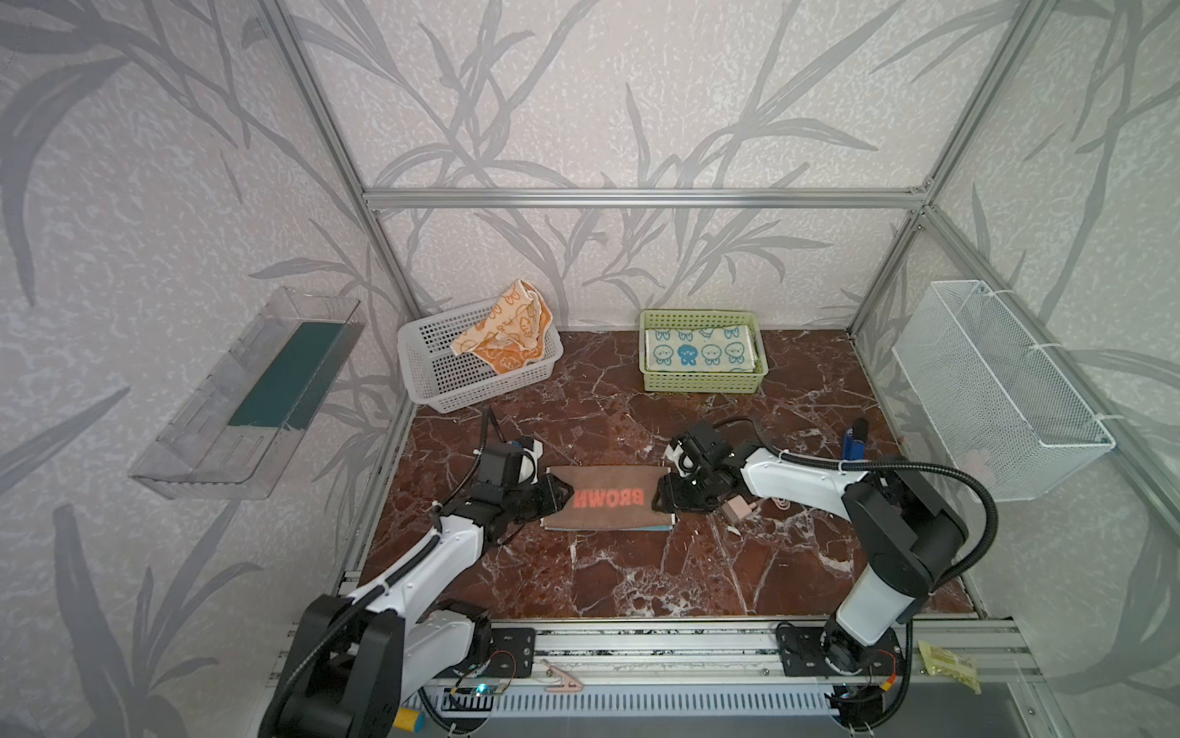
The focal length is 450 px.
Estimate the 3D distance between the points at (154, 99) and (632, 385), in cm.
91.0
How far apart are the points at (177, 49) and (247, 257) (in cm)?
26.7
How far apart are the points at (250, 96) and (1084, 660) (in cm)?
153.1
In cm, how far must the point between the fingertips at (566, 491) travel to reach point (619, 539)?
14.0
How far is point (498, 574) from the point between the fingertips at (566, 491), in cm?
19.4
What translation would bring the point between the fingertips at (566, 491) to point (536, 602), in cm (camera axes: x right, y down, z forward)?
-4.8, 18.3, -6.4
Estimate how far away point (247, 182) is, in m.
0.698
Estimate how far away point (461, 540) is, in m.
0.577
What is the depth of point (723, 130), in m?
0.888
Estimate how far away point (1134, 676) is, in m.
0.607
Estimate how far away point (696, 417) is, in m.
1.071
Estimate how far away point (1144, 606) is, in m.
0.594
